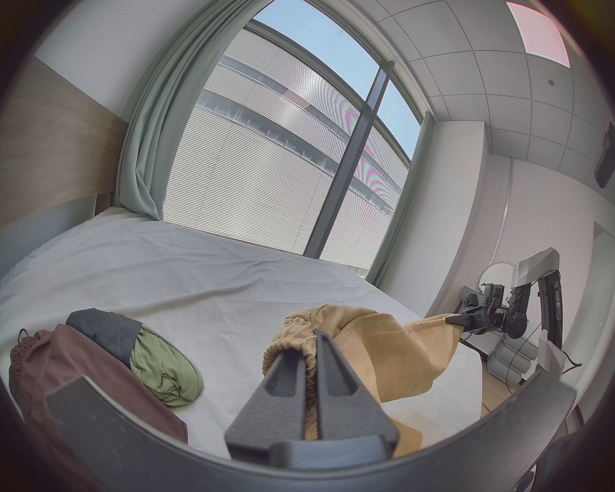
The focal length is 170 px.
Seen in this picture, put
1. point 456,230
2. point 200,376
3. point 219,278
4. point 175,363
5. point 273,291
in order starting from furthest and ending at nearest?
point 456,230 → point 273,291 → point 219,278 → point 200,376 → point 175,363

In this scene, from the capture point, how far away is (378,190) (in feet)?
5.702

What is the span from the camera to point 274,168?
1.163 meters

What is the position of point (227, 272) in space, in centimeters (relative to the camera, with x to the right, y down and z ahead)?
(-31.9, 10.1, 62.3)

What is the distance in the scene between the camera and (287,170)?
122.7 cm

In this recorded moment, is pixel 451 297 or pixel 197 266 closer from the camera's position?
pixel 197 266

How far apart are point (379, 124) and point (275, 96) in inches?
45.30

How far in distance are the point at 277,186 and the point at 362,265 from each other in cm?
138.6

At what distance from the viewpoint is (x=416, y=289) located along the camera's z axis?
171.0 centimetres

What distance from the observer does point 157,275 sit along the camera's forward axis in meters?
0.389

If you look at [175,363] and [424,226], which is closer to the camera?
[175,363]

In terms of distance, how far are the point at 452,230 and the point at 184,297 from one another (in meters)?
2.326

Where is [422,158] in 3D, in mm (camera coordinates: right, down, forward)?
(1577, -1216, 1817)

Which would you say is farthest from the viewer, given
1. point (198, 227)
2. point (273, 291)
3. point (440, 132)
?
point (440, 132)

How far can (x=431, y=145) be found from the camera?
179.2 centimetres

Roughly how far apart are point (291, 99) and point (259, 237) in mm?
1129

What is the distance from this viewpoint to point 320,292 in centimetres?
81.2

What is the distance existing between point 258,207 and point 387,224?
5.324 ft

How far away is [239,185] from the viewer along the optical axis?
3.528 ft

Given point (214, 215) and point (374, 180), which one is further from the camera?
point (374, 180)

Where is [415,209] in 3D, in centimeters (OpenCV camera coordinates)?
(140.9, -49.1, 188.3)

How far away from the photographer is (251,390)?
23.5 cm

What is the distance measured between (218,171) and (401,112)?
2298mm
